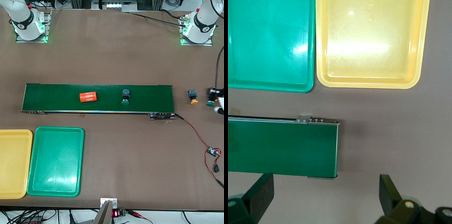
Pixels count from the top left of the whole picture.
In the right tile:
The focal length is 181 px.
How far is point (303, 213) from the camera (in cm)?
60.1
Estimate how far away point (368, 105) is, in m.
0.51
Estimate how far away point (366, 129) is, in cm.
52.2
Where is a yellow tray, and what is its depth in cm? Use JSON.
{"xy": [371, 42], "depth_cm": 46.5}
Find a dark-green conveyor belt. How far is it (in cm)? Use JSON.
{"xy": [283, 147], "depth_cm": 47.1}
